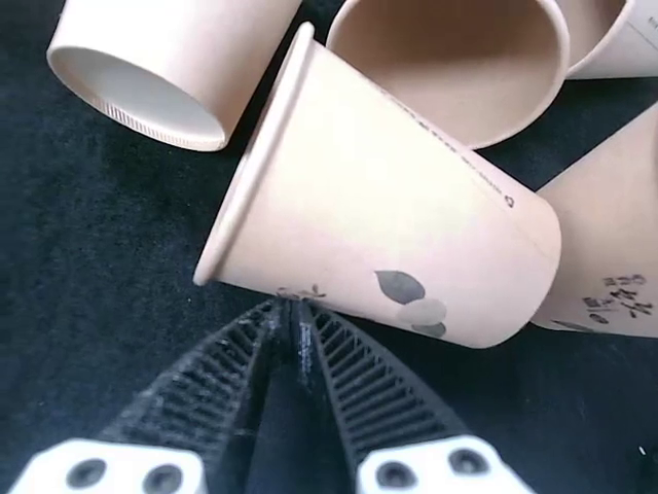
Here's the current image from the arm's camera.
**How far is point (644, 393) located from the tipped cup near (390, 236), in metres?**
0.133 m

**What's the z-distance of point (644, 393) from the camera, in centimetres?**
17.4 cm

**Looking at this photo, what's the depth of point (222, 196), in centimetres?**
16.6 cm

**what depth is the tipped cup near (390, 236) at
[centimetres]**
11.3 cm

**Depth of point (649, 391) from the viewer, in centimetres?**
17.4 cm

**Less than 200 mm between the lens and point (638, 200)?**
Yes

